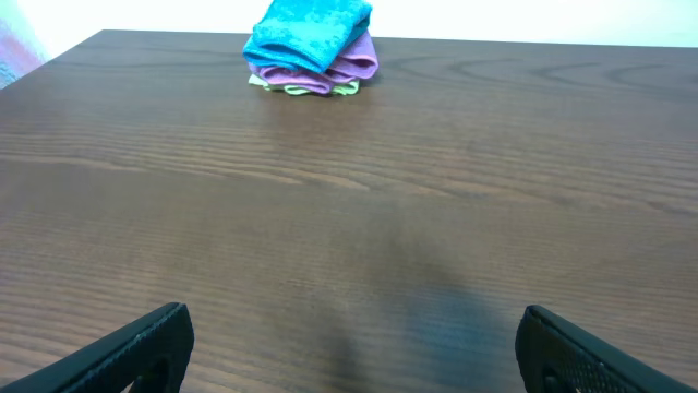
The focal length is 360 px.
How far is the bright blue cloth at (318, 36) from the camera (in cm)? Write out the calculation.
Actual size ≈ 12.2 cm
Edge pixels: (251, 36), (358, 36)
Size in the image = 358 - 251 = 107 px
Distance from the camera = focal length × actual size / size in the image = 360 × 12.2 / 107 = 41.0 cm
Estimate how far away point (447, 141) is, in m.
0.369
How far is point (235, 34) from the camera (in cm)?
58.6
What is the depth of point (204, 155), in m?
0.363
